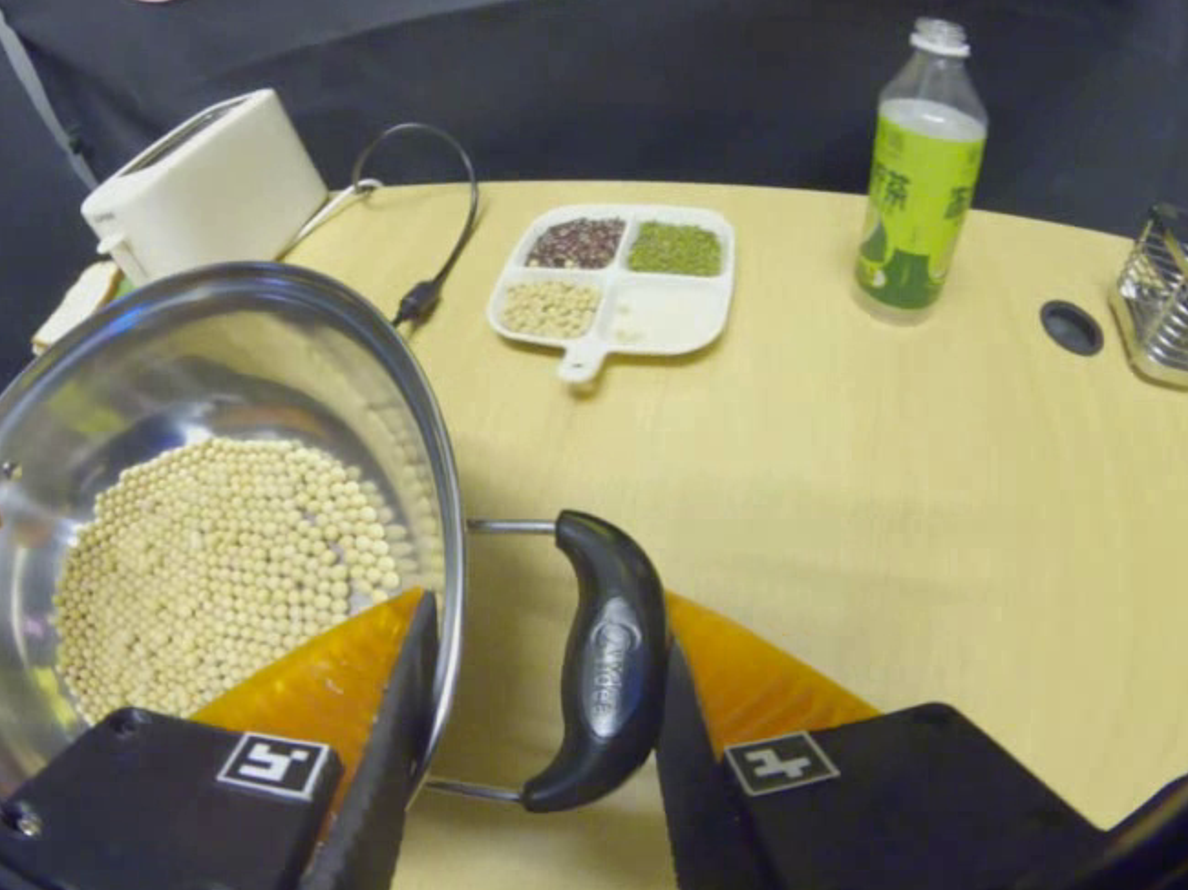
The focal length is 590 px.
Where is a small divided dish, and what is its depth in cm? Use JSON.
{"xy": [660, 315], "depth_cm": 36.2}
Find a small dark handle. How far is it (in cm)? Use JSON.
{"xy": [613, 671], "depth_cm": 9.9}
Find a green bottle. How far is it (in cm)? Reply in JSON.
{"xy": [929, 108], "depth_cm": 21.8}
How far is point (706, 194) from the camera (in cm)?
46.4
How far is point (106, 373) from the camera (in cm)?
21.5
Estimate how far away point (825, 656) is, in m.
0.210
